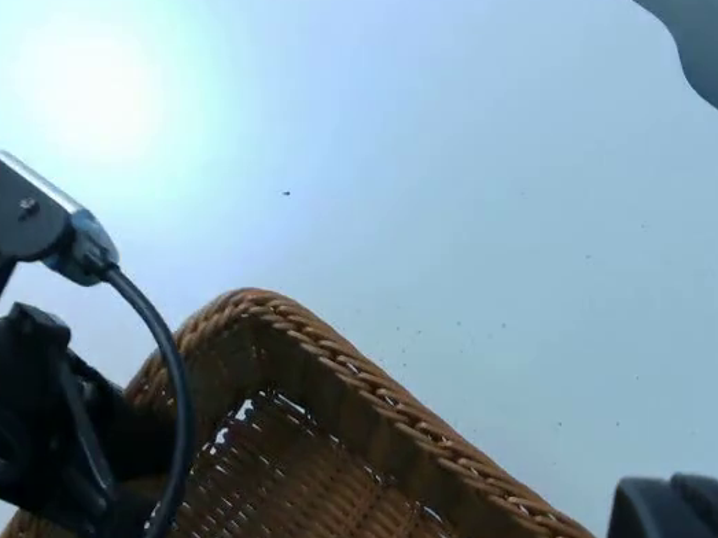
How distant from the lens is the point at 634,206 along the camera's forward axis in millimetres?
525

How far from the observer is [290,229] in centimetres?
53.4

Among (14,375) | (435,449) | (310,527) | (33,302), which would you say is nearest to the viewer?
(14,375)

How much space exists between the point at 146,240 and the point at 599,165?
0.959 feet

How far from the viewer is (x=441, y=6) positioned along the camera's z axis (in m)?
0.59

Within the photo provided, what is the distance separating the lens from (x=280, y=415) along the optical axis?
0.47m

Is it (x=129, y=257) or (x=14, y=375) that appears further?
(x=129, y=257)

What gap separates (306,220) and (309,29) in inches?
5.82

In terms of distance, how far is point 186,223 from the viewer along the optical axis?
541mm

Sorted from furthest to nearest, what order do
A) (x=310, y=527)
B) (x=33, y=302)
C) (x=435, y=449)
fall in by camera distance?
(x=33, y=302) > (x=310, y=527) > (x=435, y=449)

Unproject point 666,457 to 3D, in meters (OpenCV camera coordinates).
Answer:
(0.170, 0.105, 0.463)

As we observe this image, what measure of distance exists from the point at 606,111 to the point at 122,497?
398 millimetres

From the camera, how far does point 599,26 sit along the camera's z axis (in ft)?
1.90

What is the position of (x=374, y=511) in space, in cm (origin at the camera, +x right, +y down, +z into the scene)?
(0.8, 13.1, 44.8)

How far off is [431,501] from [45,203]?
0.25 m

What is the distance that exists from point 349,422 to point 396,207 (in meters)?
0.16

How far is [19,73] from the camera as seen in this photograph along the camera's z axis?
59.7cm

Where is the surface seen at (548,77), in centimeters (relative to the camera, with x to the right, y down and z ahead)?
(12.5, -12.7, 56.6)

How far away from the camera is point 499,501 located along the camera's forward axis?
0.37 metres

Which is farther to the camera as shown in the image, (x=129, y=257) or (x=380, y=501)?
(x=129, y=257)

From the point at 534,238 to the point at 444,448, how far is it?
18.3 cm

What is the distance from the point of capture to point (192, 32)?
1.972 feet

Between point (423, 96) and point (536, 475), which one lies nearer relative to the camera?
point (536, 475)
